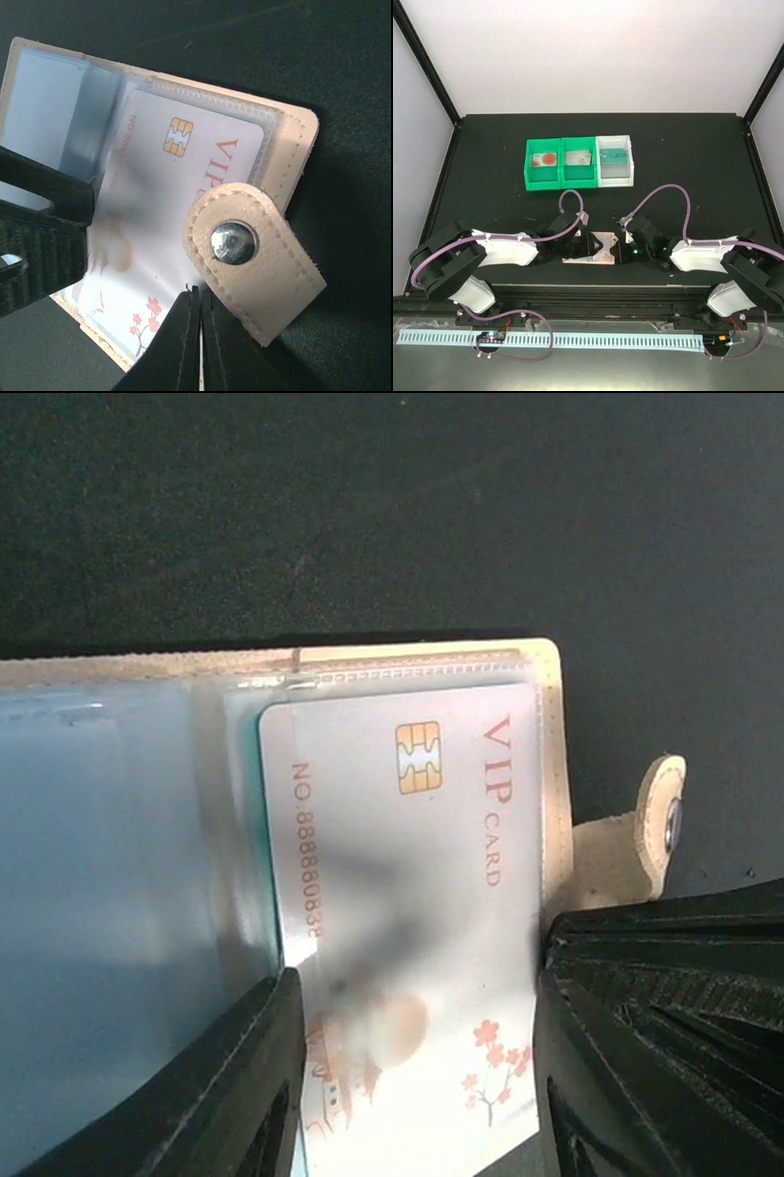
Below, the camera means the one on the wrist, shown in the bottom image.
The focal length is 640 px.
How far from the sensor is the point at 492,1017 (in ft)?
0.391

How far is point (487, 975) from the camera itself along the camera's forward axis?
118mm

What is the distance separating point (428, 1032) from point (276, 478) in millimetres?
92

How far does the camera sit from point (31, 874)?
7.5 cm

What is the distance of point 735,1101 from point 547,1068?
5.5 centimetres

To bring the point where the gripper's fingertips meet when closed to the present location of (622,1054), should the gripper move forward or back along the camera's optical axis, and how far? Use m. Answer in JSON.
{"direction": "back", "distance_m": 0.029}

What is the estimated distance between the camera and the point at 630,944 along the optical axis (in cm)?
11.8

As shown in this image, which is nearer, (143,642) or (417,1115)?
(143,642)

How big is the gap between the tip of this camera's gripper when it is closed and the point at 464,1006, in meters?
0.023

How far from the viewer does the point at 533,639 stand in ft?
0.418

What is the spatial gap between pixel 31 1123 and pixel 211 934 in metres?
0.030

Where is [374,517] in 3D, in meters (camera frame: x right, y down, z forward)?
(-0.003, -0.043, 0.104)

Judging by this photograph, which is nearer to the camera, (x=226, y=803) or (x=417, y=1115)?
(x=226, y=803)

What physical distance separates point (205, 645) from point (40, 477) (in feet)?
0.087

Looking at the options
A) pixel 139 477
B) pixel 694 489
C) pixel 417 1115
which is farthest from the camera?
pixel 694 489

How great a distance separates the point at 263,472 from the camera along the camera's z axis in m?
0.092

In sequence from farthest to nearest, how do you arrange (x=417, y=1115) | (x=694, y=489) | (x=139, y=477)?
(x=694, y=489) → (x=417, y=1115) → (x=139, y=477)

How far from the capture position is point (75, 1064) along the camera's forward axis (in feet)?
0.262

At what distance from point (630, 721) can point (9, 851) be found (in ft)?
0.417

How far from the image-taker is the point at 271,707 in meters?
0.091

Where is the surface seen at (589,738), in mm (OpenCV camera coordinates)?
(44, -10, 140)

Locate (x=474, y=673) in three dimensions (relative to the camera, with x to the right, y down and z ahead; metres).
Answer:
(0.015, -0.020, 0.113)

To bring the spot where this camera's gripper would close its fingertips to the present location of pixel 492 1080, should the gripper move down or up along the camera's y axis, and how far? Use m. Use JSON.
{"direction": "down", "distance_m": 0.022}

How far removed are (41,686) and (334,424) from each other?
58mm

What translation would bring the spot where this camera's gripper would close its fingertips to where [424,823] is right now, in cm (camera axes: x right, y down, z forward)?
(0.1, -2.7, 1.2)

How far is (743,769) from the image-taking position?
0.603 ft

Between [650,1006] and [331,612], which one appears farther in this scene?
[650,1006]
